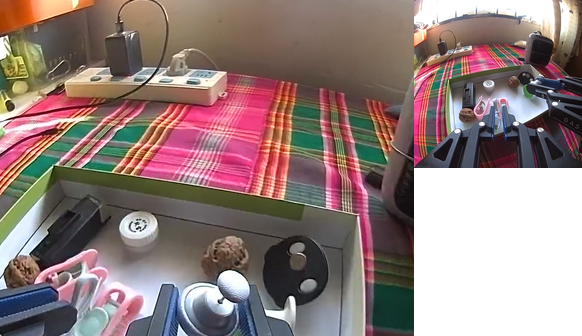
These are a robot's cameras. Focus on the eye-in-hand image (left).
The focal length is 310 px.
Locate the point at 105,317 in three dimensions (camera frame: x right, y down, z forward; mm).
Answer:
(-53, 77, 142)

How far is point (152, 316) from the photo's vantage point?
90 mm

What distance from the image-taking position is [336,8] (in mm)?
436

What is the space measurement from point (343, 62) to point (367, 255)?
0.394 metres

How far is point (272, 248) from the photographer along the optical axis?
187mm

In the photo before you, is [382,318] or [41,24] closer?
[382,318]

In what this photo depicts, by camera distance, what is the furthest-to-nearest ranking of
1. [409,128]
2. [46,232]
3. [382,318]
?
[46,232], [409,128], [382,318]

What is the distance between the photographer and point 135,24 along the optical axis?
575 millimetres

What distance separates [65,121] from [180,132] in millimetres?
173

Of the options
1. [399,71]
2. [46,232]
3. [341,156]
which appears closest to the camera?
[46,232]

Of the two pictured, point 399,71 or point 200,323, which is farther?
point 399,71

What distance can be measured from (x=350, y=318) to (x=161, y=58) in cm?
56.9

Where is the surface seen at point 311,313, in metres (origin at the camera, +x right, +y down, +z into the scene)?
(0.063, 0.084, 0.161)

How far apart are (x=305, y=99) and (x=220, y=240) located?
31.1 cm

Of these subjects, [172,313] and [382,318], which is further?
[382,318]

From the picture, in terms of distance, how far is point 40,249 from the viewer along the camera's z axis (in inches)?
7.15

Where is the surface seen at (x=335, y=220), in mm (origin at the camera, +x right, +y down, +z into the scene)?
(83, 32, 185)

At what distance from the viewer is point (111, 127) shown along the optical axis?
36.2cm

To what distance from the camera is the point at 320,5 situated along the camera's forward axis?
445 millimetres

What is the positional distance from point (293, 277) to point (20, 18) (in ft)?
1.869

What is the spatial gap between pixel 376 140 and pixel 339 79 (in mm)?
206

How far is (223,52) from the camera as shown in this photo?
0.553 m

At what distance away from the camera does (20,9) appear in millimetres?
419
